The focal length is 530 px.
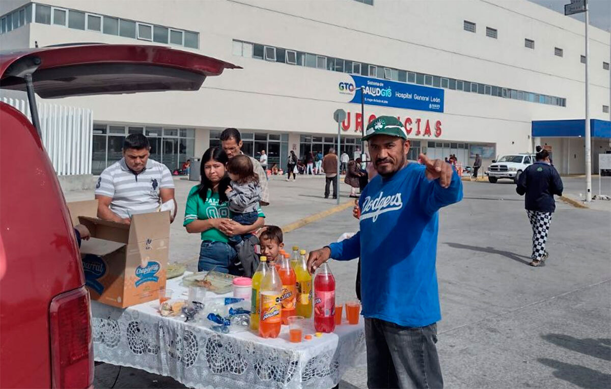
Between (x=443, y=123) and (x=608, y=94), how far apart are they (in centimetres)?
2732

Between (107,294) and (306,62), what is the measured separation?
101 feet

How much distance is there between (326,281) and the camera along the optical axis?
9.62ft

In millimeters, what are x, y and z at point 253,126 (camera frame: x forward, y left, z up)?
(30844, 3056, 3980)

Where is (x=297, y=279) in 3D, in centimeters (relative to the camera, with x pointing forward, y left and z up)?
(326, 5, -53)

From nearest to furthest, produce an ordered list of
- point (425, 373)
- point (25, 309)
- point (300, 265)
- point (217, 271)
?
point (25, 309), point (425, 373), point (300, 265), point (217, 271)

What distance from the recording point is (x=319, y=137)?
36.0m

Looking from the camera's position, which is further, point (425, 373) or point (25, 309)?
point (425, 373)

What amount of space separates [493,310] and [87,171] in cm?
1585

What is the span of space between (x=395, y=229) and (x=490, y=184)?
98.7 feet

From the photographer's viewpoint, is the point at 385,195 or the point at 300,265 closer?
the point at 385,195

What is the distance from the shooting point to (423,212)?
266 cm

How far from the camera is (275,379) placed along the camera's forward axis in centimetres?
271

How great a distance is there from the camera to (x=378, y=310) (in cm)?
271

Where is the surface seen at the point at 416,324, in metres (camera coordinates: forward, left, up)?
(2.61, -0.55, -0.64)

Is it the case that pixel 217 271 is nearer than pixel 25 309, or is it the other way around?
pixel 25 309

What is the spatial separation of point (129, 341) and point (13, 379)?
1.96 meters

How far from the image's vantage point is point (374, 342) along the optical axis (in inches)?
112

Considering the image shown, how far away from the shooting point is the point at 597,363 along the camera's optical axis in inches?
178

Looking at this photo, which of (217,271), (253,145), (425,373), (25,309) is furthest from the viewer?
(253,145)

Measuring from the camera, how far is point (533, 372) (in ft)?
14.1

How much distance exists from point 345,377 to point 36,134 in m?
3.18

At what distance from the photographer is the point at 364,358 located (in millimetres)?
3205
